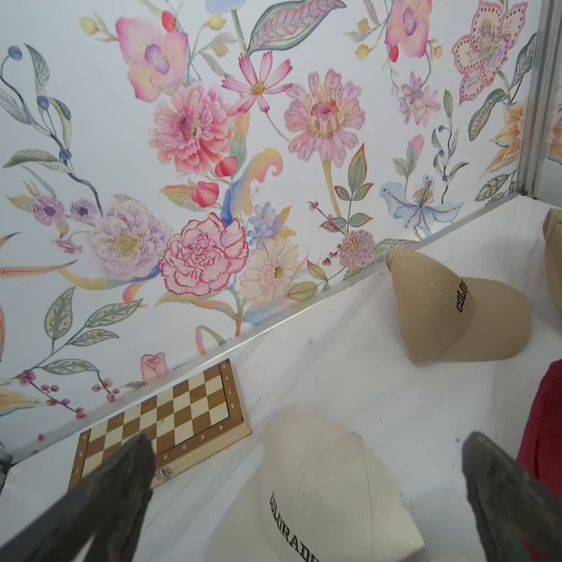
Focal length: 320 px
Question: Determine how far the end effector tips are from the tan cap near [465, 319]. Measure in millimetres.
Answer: 437 mm.

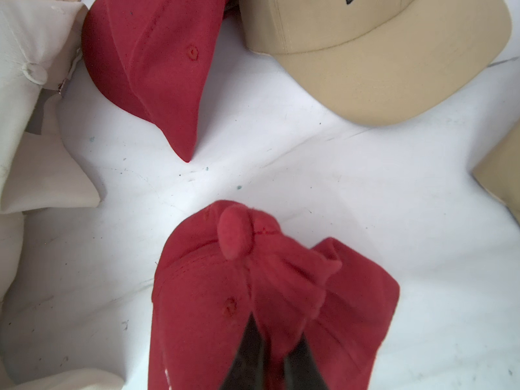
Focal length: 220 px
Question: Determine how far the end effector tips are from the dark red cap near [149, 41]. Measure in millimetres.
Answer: 159 mm.

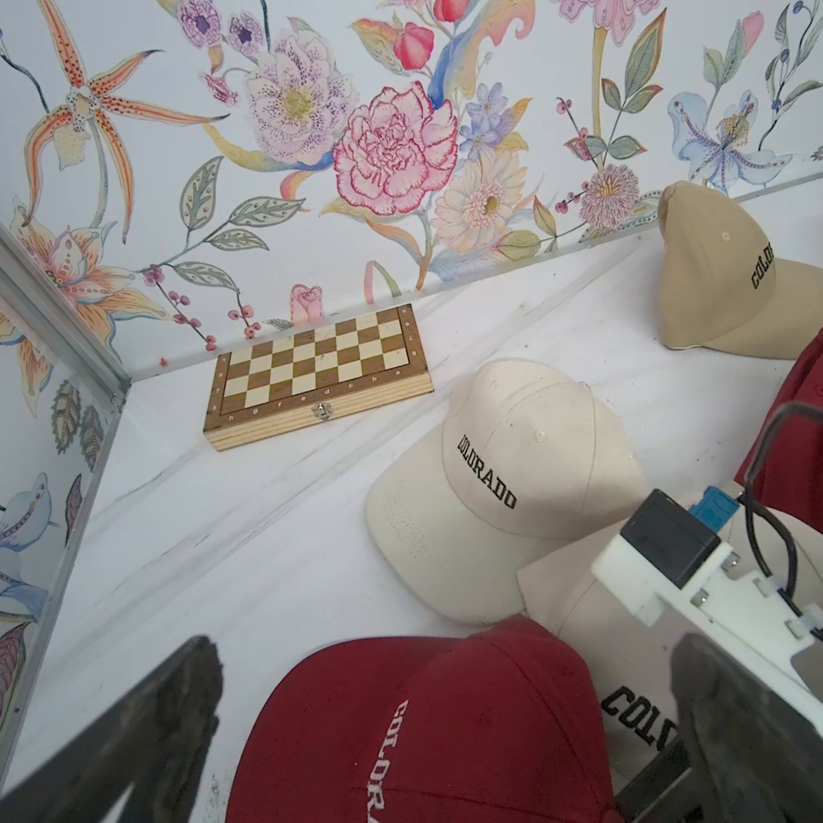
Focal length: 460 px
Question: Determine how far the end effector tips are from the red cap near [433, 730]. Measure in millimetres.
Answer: 174 mm.

